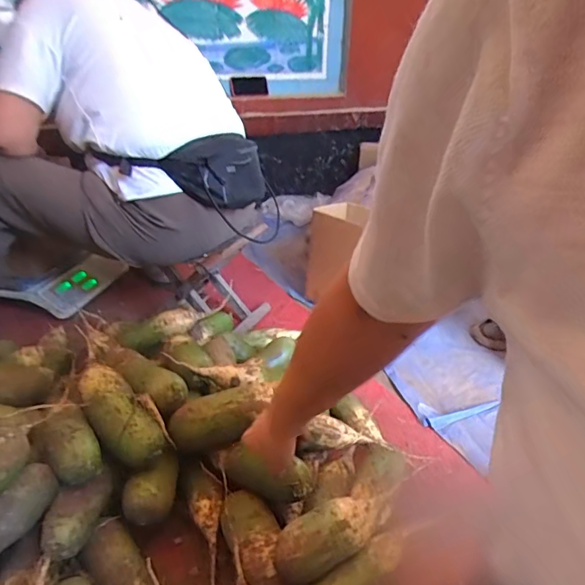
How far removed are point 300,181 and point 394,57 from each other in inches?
35.34

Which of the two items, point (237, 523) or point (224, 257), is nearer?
point (237, 523)

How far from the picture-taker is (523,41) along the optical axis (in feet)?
0.493

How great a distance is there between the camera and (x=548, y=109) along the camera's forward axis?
15.4 centimetres

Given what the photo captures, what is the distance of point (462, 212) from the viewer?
0.186 meters

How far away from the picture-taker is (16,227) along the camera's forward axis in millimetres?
931

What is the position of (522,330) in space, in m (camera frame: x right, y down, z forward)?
(0.093, 0.015, 0.187)

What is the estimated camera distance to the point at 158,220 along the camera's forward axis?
0.873 m

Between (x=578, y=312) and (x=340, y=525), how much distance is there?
0.498 m

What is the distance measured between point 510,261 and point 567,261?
24 millimetres

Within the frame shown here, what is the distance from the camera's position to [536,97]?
0.506 ft

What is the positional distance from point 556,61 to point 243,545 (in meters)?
0.615

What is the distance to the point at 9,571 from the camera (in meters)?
0.553

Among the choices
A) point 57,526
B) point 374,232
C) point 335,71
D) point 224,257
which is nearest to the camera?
point 374,232

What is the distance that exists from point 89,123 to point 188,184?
209 mm

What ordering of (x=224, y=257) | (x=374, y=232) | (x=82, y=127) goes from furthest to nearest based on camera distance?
(x=224, y=257) > (x=82, y=127) > (x=374, y=232)

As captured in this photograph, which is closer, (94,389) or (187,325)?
(94,389)

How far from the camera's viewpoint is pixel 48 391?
32.38 inches

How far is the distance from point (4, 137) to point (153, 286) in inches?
21.26

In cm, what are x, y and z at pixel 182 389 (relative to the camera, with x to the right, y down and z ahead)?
(-16.4, 14.6, 69.3)

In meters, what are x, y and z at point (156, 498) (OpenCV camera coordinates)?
(-0.181, 0.275, 0.618)

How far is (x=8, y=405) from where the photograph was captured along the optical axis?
28.93 inches

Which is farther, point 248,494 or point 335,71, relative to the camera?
point 335,71
